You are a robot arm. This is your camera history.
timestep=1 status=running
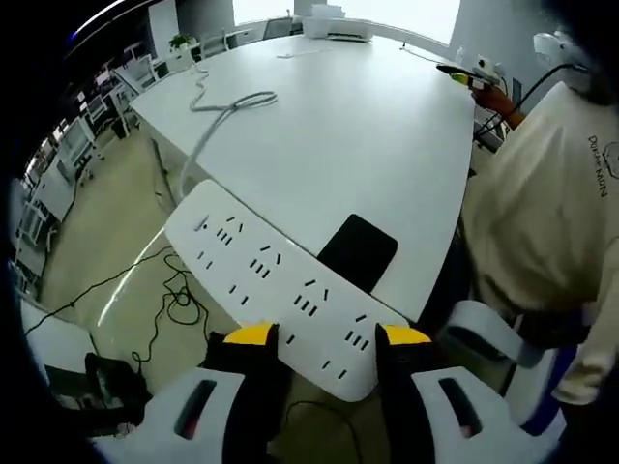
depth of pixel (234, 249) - 14.4 centimeters
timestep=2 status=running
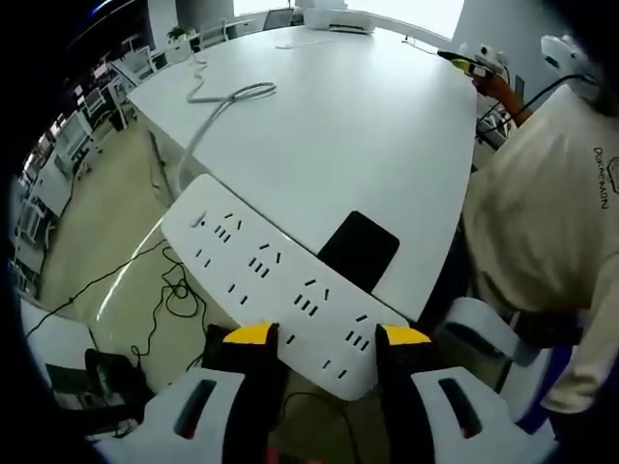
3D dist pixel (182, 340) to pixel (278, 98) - 104.2 centimeters
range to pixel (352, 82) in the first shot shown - 34.3 centimeters
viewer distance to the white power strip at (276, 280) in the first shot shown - 13.5 centimeters
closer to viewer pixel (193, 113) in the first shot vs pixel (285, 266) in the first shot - pixel (285, 266) in the first shot
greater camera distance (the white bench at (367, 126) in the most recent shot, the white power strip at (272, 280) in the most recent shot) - the white bench
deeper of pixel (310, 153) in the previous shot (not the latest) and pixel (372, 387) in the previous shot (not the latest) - pixel (310, 153) in the previous shot (not the latest)
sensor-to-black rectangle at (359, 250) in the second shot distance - 15.8 centimeters
